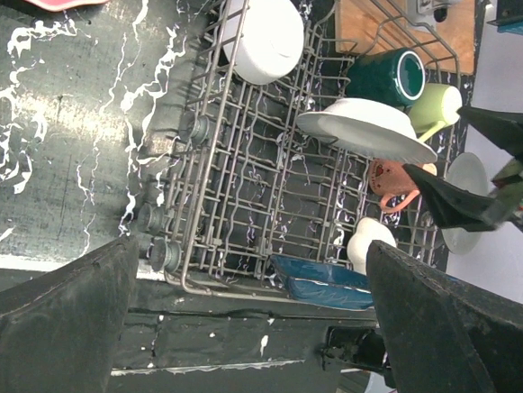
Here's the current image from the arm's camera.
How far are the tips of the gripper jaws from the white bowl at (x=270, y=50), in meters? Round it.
0.34
